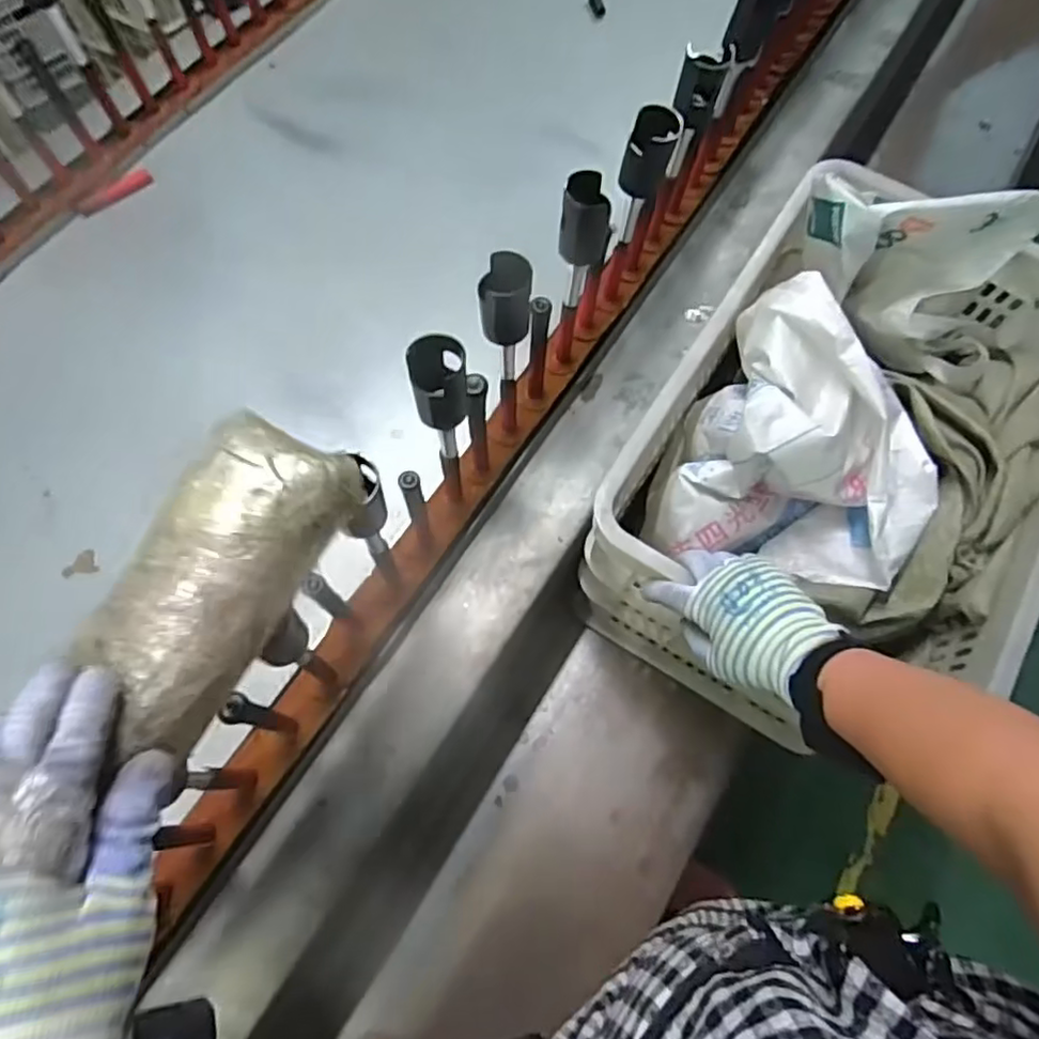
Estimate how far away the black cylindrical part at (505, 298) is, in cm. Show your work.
Endpoints: (507, 250), (500, 346)
Actual size ≈ 7.7 cm
Size in pixels = sqrt((507 - 500)^2 + (346 - 250)^2) = 96 px
Focal length ≈ 680 px
Depth = focal length * actual size / size in pixels = 680 * 7.7 / 96 = 54.5 cm
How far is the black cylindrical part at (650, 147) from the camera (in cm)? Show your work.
Endpoints: (665, 106), (631, 198)
Actual size ≈ 9.0 cm
Size in pixels = sqrt((665 - 631)^2 + (198 - 106)^2) = 98 px
Depth = focal length * actual size / size in pixels = 680 * 9.0 / 98 = 62.4 cm
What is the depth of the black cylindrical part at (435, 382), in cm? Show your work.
Endpoints: (435, 333), (438, 431)
Actual size ≈ 7.4 cm
Size in pixels = sqrt((438 - 435)^2 + (431 - 333)^2) = 98 px
Depth = focal length * actual size / size in pixels = 680 * 7.4 / 98 = 51.3 cm
